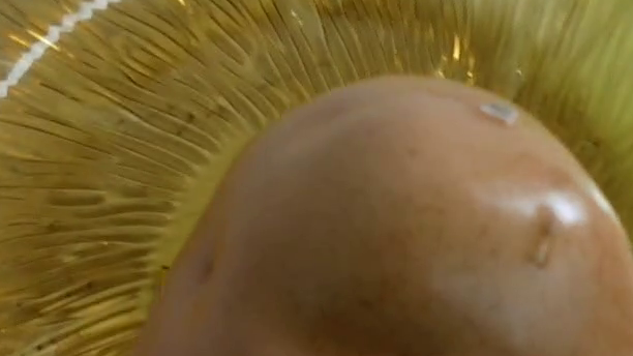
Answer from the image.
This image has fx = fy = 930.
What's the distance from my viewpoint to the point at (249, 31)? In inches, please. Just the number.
10.1
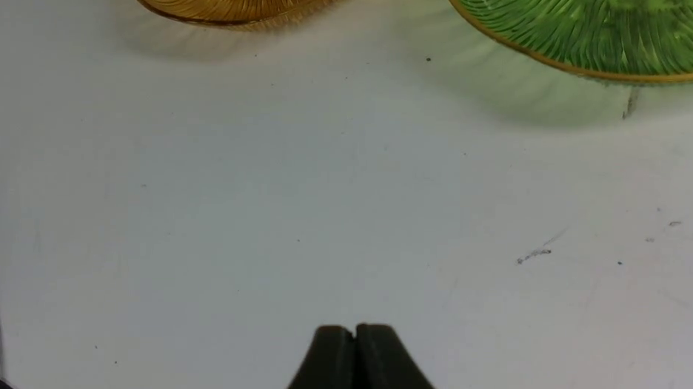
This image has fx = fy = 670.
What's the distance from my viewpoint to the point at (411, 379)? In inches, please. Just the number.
3.7
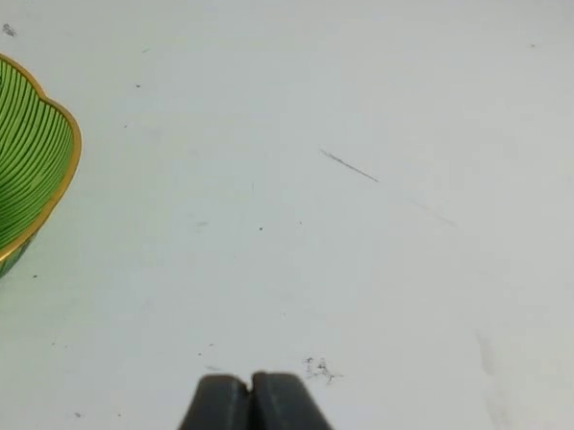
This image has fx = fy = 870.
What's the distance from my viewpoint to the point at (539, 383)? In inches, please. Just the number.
13.3
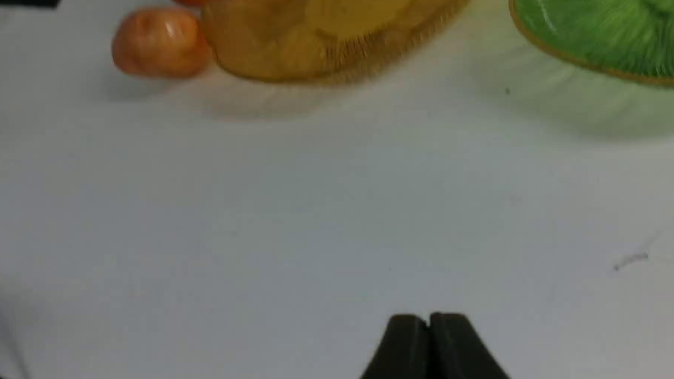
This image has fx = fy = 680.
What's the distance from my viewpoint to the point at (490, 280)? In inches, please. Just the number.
12.6
